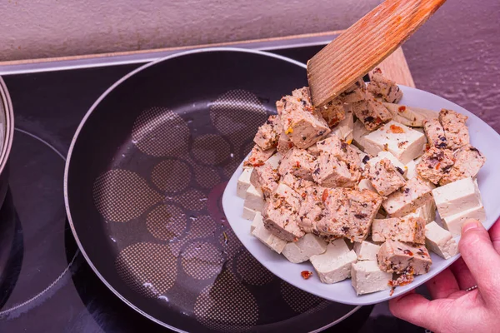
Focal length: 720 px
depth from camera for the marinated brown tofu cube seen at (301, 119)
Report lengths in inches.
About 14.1 inches
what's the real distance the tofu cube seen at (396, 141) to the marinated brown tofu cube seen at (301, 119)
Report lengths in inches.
About 2.1 inches
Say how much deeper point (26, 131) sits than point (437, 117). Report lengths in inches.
About 2.6 inches
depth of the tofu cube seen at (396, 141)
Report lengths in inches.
About 14.6 inches
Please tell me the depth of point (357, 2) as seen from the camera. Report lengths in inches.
About 19.2 inches
